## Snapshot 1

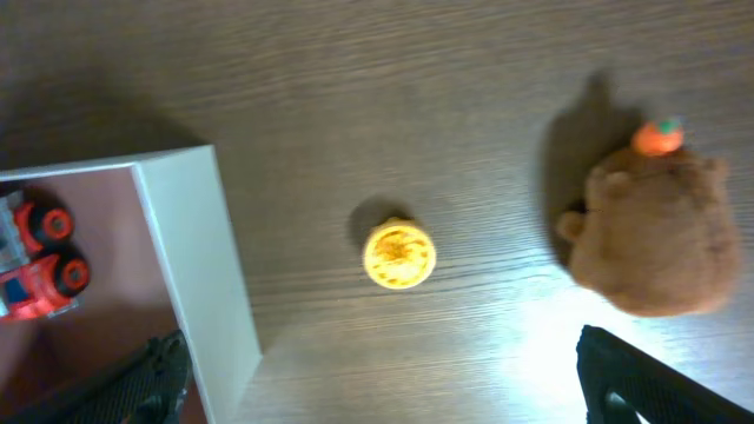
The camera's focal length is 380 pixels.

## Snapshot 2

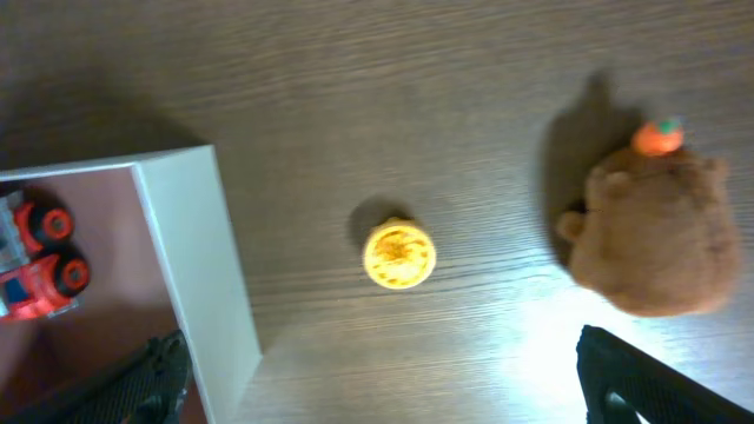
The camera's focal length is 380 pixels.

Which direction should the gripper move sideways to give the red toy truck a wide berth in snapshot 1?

right

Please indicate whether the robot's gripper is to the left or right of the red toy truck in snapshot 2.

right

